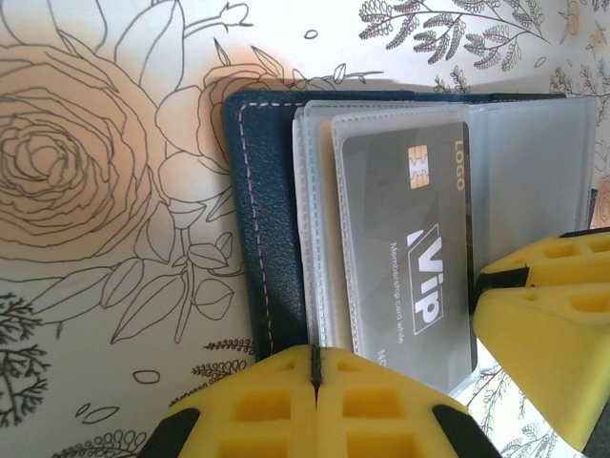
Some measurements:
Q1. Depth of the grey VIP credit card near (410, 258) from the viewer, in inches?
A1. Approximately 4.0 in.

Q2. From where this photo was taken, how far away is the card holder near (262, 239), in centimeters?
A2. Close to 8.3 cm.

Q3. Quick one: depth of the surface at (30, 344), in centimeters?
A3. The depth is 6.6 cm.

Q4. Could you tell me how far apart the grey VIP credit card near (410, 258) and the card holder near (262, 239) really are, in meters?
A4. Roughly 0.043 m in a straight line.

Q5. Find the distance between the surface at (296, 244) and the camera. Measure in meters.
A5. Approximately 0.087 m.

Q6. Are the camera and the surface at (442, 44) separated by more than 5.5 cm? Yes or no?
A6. Yes.

